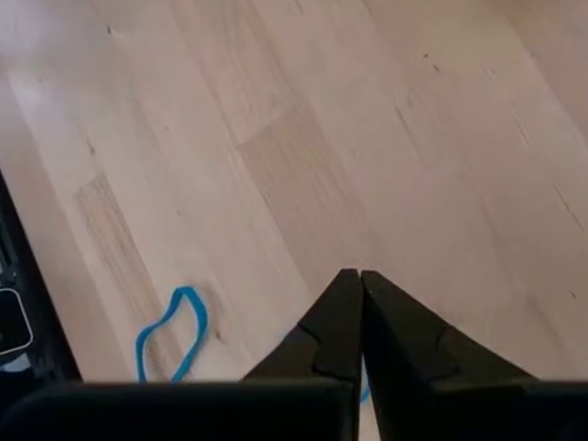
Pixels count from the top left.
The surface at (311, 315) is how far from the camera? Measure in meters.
about 0.079 m
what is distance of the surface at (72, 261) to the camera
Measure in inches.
about 12.1 in
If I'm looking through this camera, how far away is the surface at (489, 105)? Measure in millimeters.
about 183 mm
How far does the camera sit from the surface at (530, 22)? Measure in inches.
about 6.9 in
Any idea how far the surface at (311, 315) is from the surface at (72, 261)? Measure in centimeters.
about 27.4 cm
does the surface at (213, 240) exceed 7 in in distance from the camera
yes
